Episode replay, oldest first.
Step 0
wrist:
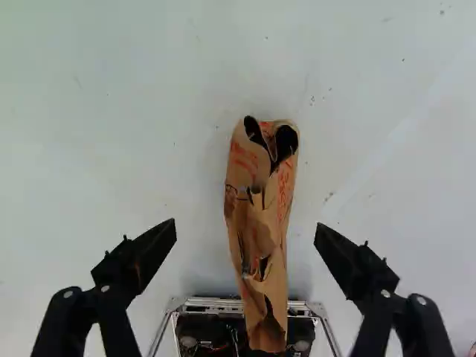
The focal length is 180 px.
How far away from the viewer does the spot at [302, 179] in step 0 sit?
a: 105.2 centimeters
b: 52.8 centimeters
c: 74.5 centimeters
b

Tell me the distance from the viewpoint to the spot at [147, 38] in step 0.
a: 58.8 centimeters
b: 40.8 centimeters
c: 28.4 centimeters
b

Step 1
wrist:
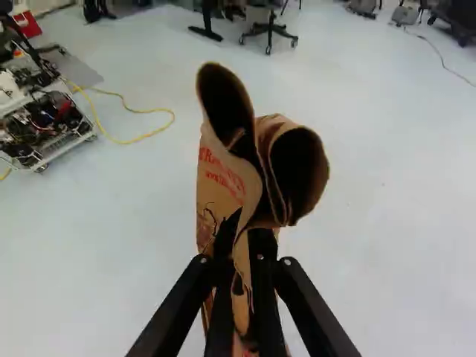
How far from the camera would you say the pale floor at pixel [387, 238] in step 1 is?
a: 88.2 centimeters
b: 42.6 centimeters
a

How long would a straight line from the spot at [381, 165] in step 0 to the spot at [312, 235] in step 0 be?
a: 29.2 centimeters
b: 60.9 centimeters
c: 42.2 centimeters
a

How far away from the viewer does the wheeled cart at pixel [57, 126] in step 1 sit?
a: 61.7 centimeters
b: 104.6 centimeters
b

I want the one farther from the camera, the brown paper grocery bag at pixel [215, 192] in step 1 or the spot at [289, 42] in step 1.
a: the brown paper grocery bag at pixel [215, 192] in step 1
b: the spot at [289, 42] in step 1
b

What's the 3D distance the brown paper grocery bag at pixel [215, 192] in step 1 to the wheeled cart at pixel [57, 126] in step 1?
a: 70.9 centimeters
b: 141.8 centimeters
b

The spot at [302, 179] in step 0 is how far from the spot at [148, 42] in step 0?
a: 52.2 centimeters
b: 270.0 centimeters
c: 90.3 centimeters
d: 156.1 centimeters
a

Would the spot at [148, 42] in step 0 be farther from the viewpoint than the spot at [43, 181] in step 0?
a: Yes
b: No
b

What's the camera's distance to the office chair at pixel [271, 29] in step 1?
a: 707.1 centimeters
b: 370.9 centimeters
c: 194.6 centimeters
c

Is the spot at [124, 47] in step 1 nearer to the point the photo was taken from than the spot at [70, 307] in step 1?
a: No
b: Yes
a

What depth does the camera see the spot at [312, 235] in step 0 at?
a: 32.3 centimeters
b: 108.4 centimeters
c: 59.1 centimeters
c

